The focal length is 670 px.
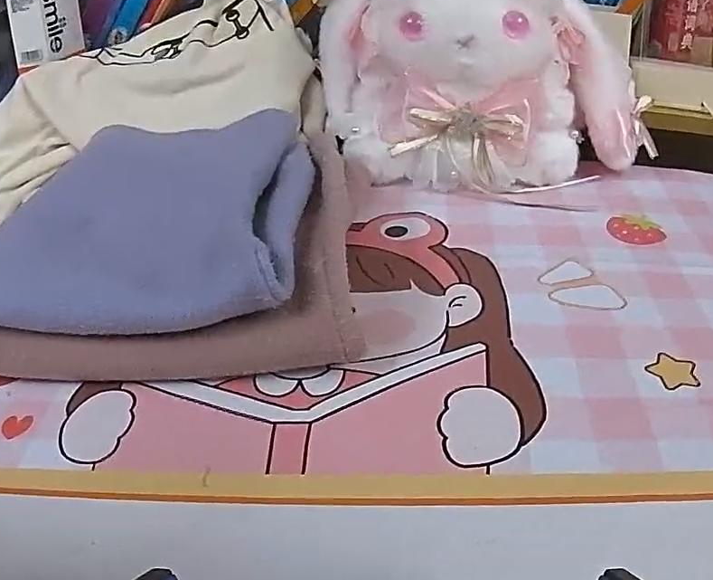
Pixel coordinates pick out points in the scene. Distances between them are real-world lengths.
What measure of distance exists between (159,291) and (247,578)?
0.123 metres

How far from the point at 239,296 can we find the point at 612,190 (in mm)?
288

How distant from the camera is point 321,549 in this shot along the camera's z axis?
0.207m

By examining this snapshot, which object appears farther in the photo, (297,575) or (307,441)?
(307,441)

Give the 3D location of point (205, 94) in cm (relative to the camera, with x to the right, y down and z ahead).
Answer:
(-11.1, -14.8, 48.2)

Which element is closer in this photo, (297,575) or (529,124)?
(297,575)

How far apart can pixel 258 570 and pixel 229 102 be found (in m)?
0.360

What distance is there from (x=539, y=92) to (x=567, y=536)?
285mm

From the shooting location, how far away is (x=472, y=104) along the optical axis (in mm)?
405

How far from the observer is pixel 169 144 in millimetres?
424

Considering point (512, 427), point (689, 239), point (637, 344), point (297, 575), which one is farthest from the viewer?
point (689, 239)

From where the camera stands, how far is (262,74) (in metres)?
0.476

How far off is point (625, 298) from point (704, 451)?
107mm

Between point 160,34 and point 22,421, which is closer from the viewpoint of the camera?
point 22,421

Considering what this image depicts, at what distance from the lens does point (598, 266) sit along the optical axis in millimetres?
348

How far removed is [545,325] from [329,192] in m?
0.121

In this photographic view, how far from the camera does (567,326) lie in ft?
0.997

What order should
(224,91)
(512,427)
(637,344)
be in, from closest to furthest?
1. (512,427)
2. (637,344)
3. (224,91)

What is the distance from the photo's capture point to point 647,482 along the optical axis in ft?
0.722

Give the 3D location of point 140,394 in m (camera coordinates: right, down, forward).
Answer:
(-0.094, 0.043, 0.281)

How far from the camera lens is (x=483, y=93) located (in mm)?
401

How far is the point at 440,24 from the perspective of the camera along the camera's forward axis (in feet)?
1.245

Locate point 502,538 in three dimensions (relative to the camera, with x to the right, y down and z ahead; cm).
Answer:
(4.8, 8.0, 20.5)
